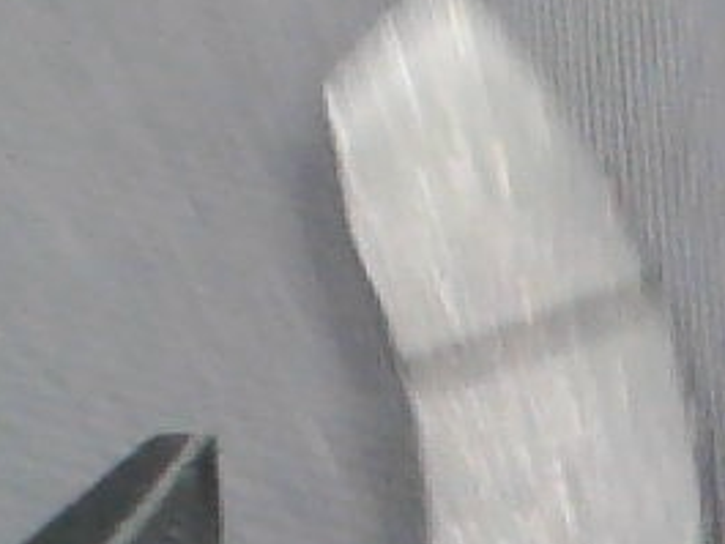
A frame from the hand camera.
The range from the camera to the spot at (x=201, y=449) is 11 centimeters.
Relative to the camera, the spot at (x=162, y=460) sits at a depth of 11 centimeters.
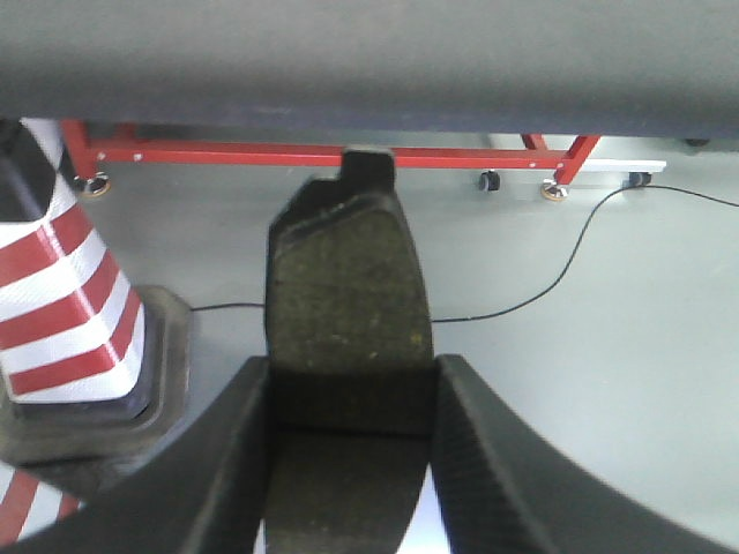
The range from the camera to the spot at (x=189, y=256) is 140 centimeters.
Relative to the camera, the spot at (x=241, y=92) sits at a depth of 58 centimeters.
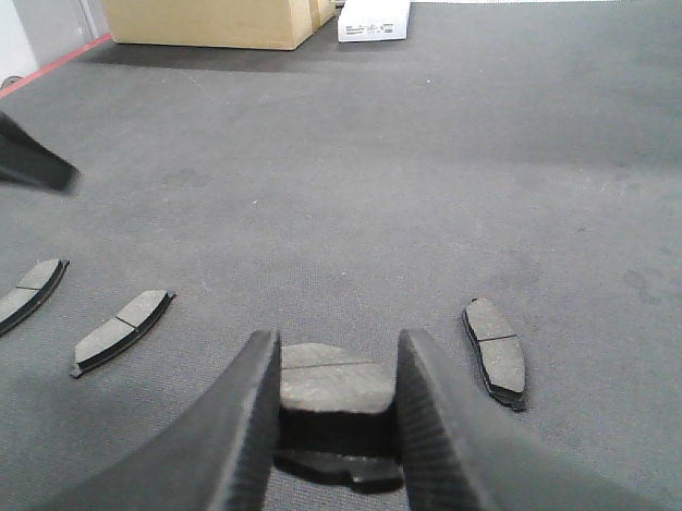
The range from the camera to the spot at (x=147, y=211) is 66 centimeters.
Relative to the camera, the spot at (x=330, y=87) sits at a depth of 92 centimeters.
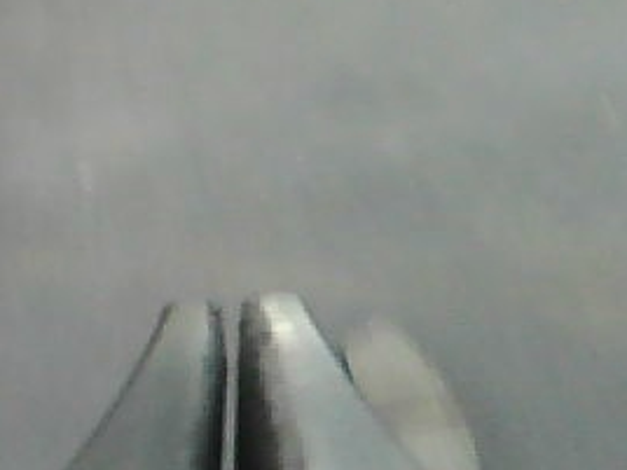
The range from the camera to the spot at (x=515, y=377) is 46 centimeters.
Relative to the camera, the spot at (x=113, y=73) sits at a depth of 64 centimeters.
